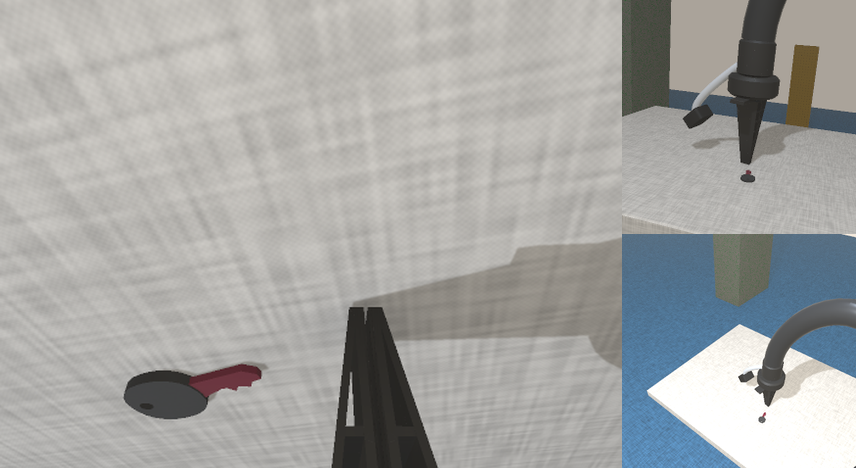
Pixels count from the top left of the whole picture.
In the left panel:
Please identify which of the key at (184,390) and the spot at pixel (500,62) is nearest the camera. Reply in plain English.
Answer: That's the spot at pixel (500,62).
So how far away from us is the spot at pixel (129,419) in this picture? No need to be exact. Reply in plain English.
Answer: The spot at pixel (129,419) sits about 13 centimetres away.
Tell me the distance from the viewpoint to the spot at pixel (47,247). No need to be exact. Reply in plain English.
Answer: 8 centimetres from the camera.
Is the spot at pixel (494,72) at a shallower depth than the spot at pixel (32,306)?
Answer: yes
